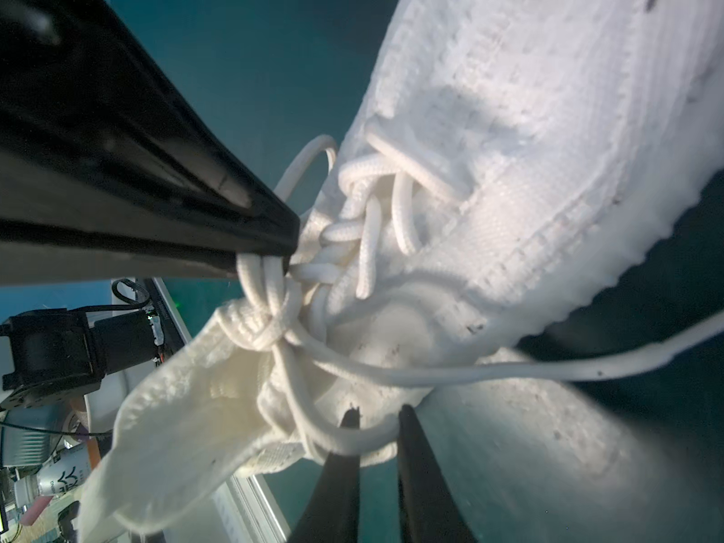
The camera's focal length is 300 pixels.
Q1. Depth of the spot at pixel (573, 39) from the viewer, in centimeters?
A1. roughly 6.1 centimeters

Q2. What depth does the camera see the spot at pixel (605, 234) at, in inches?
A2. roughly 2.7 inches

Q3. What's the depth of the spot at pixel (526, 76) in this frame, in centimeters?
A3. roughly 6.8 centimeters

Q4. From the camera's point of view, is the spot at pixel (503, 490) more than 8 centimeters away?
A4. yes

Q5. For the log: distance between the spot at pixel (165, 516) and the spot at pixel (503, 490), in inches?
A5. roughly 4.6 inches

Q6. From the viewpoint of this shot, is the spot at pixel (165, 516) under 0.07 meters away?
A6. no

